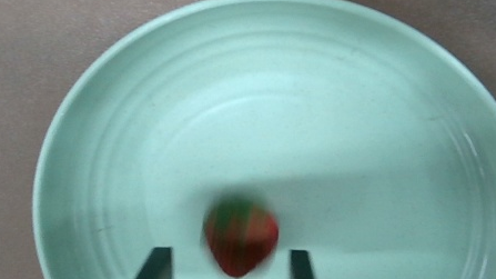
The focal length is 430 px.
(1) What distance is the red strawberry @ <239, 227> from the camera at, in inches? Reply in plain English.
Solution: The red strawberry @ <239, 227> is at a depth of 7.2 in.
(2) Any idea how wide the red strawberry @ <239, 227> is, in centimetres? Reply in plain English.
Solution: To fit around the red strawberry @ <239, 227>, the fingers should spread 3.2 cm.
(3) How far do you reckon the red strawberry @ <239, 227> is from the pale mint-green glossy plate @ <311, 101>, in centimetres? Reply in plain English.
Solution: distance from the red strawberry @ <239, 227> to the pale mint-green glossy plate @ <311, 101> is roughly 6.1 cm
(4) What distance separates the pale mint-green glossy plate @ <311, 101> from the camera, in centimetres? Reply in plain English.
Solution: The estimated depth of the pale mint-green glossy plate @ <311, 101> from the camera is 17.4 cm.
